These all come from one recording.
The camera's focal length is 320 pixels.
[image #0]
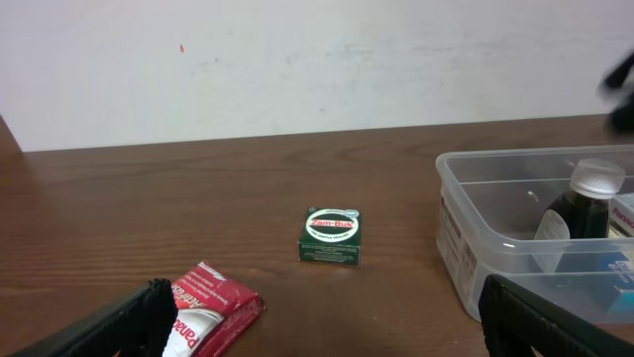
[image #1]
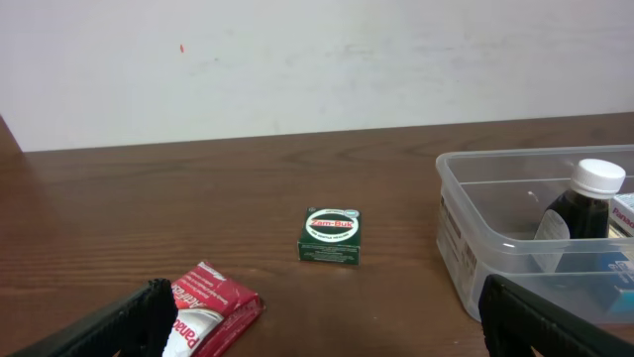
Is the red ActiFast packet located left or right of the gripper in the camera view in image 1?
left
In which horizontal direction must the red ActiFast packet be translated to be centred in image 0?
right
